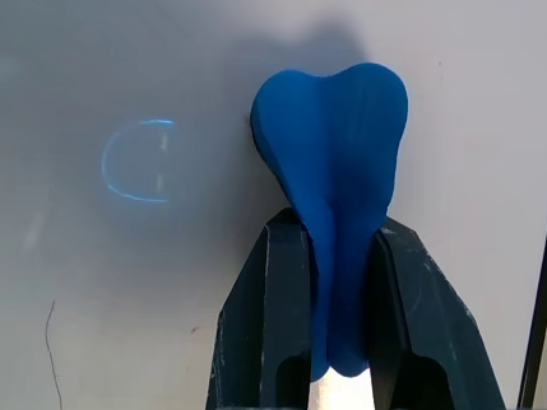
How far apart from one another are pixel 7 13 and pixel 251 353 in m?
0.09

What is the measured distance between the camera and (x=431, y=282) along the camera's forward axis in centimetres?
9.5

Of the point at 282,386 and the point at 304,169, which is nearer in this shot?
the point at 282,386

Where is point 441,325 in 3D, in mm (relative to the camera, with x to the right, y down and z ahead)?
(29, 21, 85)

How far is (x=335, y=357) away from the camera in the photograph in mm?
118

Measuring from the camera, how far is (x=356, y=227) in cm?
11.3

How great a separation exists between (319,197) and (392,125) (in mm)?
23

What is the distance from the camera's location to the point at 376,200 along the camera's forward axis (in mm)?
112

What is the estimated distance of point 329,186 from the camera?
11.3 centimetres

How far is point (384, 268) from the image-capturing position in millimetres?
100

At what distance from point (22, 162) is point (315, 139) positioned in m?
0.07

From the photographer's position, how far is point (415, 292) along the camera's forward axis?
0.302 ft

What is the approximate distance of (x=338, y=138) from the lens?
111 mm

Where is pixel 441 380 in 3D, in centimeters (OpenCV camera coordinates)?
(2.6, 2.7, 7.7)

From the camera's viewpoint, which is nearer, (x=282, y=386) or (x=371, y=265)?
(x=282, y=386)

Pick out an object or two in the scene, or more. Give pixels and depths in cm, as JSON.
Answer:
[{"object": "blue eraser", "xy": [329, 162], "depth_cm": 11.2}]

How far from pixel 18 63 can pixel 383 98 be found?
0.08 metres
